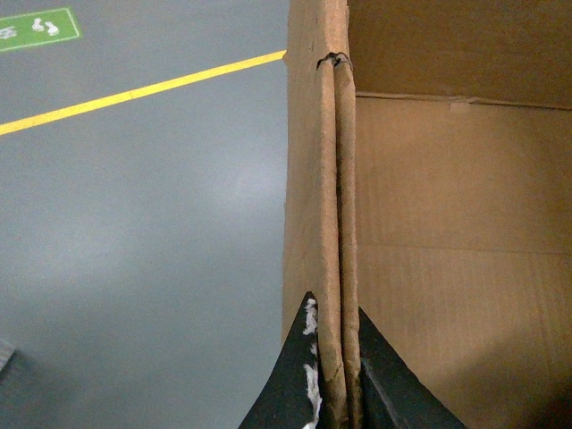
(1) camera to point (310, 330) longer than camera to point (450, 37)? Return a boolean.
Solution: False
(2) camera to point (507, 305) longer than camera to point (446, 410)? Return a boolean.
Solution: True
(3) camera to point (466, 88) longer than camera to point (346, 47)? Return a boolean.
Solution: True
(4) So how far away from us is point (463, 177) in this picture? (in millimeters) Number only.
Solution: 305
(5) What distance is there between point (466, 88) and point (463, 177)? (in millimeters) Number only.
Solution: 81
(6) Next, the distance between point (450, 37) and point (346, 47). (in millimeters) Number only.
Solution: 210
